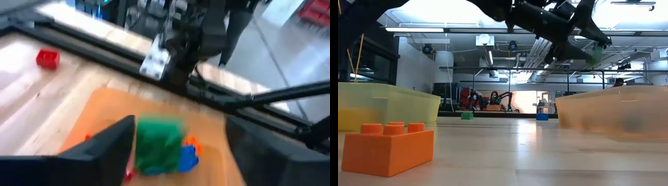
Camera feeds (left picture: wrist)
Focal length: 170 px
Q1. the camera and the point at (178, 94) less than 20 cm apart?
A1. No

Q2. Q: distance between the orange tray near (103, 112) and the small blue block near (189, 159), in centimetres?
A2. Approximately 17.2 cm

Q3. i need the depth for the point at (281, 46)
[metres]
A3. Approximately 3.589 m

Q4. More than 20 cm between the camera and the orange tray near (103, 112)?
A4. Yes

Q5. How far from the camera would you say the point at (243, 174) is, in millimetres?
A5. Approximately 86 mm

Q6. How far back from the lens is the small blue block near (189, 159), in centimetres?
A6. Approximately 24.8 cm

